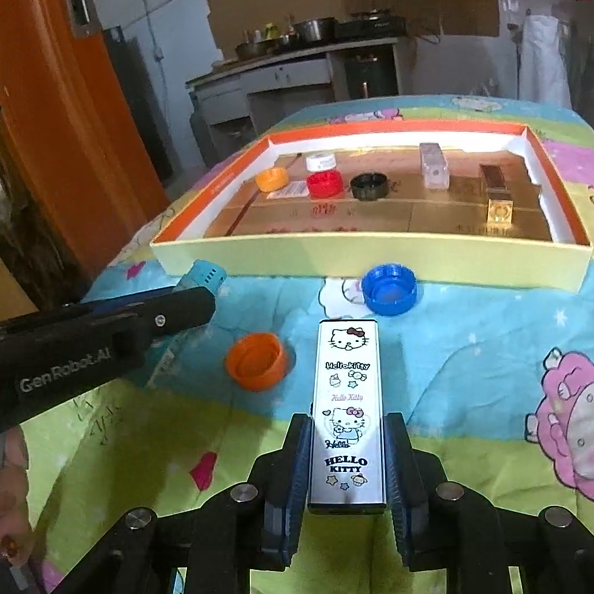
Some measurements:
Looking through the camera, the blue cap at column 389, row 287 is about 19.4 cm away.
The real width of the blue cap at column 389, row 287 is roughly 3.0 cm.
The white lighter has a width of 2.4 cm.
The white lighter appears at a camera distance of 11.2 cm.
